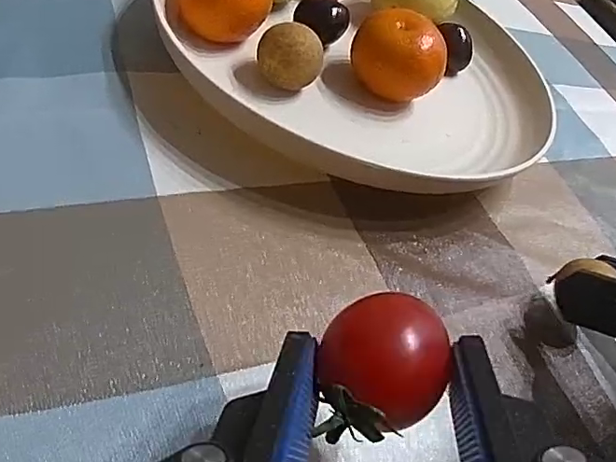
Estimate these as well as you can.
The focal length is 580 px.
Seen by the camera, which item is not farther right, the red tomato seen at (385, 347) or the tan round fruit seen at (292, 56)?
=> The tan round fruit
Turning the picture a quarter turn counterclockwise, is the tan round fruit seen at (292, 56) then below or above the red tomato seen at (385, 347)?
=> Below
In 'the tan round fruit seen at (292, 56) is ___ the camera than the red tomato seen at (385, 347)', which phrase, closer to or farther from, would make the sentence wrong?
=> Closer to
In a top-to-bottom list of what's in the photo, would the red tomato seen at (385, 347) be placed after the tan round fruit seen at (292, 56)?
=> Yes
